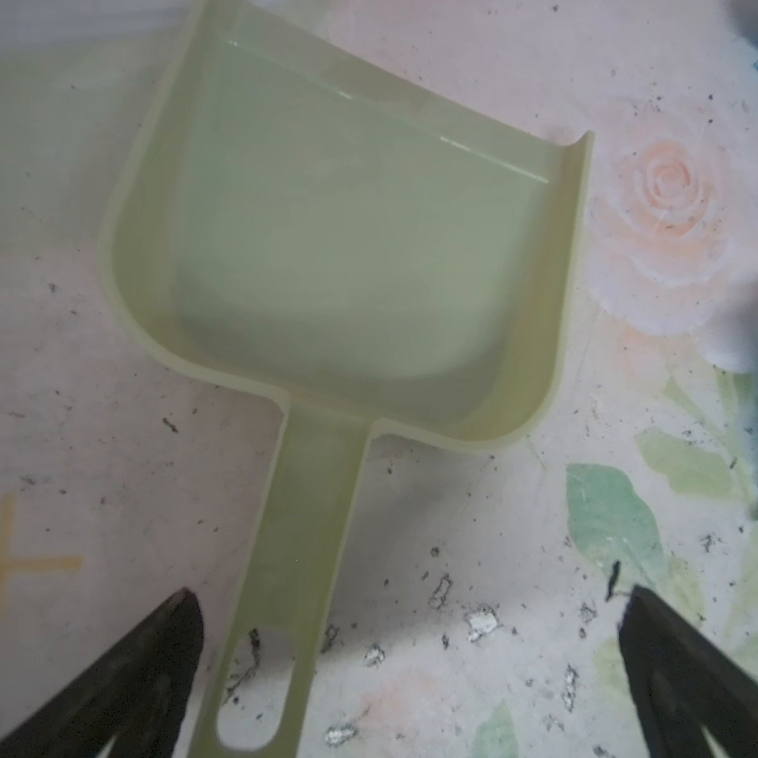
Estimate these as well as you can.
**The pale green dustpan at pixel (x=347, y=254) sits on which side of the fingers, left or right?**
left

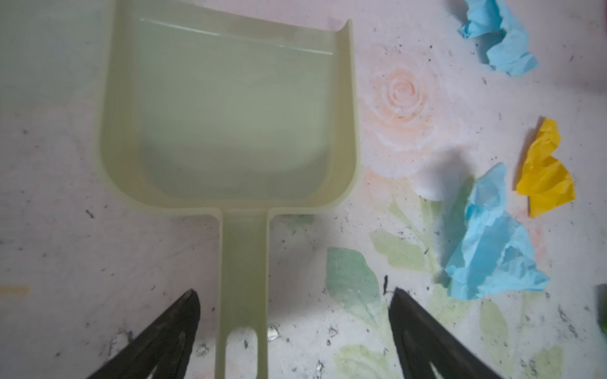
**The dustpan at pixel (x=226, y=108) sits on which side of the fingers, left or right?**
left

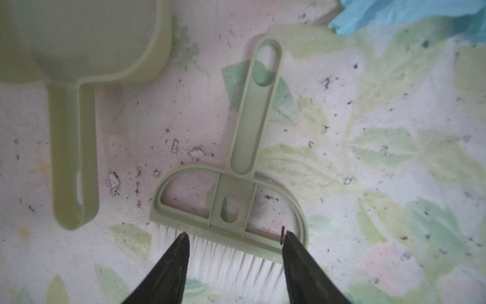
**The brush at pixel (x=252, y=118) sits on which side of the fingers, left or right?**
right

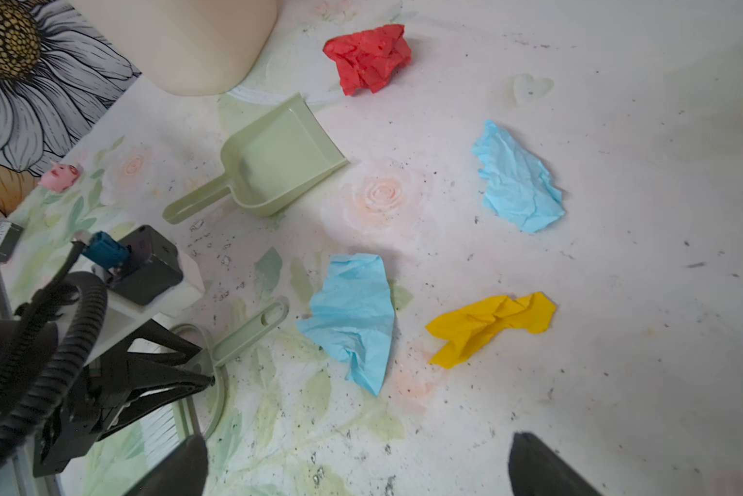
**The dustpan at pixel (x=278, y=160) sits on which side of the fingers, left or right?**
left

